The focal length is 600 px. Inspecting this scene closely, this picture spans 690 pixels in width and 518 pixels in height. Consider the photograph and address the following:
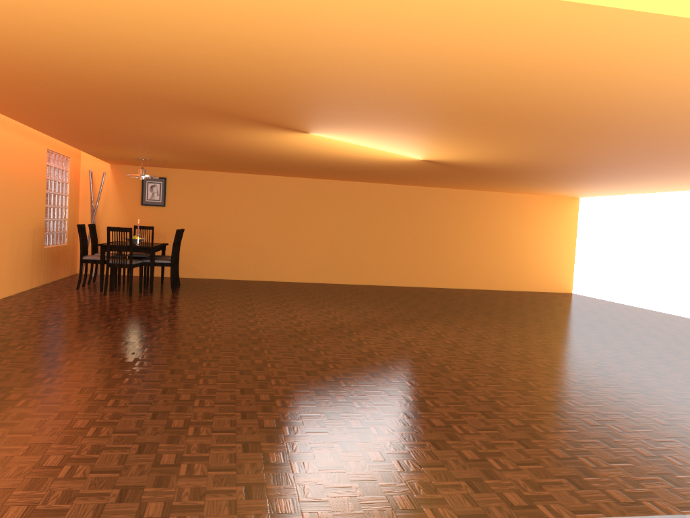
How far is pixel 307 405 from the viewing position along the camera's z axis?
3161 millimetres

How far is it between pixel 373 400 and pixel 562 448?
1020 millimetres

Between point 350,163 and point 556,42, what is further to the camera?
point 350,163

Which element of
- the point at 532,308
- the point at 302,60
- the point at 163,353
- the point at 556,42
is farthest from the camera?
the point at 532,308

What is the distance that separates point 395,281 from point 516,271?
7.28ft

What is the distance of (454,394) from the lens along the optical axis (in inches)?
139

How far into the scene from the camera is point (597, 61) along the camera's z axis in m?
2.55

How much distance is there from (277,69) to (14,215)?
4.80m

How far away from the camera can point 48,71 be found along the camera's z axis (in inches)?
131

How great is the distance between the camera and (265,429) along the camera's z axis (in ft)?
9.03

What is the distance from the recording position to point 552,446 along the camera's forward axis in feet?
8.99

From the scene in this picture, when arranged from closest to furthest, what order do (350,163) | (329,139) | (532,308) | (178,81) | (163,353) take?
(178,81) → (163,353) → (329,139) → (350,163) → (532,308)

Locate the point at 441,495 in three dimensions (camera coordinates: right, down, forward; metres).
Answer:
(0.35, 0.86, 2.17)

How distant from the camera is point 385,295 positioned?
869 cm

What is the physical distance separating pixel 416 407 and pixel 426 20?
1.97 meters

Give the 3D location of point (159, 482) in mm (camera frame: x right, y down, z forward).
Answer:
(-664, 799, 2138)

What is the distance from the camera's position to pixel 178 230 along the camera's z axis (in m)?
7.52

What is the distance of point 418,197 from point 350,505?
27.6 feet

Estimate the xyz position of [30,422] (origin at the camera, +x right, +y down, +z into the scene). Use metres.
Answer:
(-1.40, 0.73, 2.66)

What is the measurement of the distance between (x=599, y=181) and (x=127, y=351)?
19.8ft

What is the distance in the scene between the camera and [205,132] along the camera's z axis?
5.30m

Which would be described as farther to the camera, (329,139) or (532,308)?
(532,308)

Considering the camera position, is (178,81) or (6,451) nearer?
(6,451)
